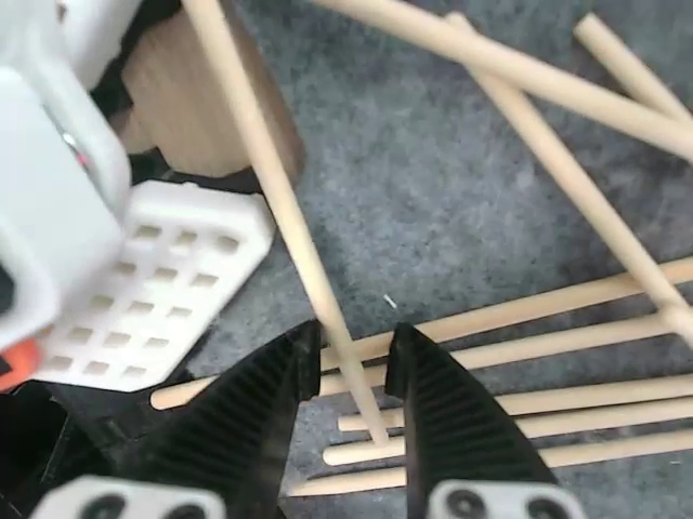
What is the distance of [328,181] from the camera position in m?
0.12

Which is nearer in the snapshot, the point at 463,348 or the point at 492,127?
the point at 492,127

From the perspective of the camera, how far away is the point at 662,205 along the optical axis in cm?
11.4

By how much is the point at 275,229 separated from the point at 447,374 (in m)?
0.05

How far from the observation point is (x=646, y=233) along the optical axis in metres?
0.12

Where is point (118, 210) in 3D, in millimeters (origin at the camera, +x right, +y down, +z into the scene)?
(-47, -10, 96)

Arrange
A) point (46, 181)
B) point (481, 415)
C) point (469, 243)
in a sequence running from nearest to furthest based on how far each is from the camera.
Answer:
point (46, 181), point (481, 415), point (469, 243)

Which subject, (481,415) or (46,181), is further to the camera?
(481,415)

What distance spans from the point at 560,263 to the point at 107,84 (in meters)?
0.12

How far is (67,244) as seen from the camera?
0.07m

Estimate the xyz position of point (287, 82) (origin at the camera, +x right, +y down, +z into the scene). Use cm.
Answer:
(-1.5, -3.8, 10.5)

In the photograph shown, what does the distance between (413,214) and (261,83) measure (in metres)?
0.04

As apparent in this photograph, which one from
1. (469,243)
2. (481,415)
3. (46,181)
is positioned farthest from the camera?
(469,243)

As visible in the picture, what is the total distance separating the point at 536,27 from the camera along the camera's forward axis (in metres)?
0.10

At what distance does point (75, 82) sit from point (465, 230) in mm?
87

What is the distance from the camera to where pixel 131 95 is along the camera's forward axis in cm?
11.4

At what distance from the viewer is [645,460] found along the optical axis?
0.15 metres

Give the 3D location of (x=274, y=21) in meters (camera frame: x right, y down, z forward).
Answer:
(-0.017, -0.049, 0.100)

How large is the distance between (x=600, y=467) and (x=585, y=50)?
125 millimetres

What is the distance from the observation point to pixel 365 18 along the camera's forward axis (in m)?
0.10

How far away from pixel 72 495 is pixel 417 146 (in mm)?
90

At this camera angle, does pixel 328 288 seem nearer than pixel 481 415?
No

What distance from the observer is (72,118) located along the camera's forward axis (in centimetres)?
8.6
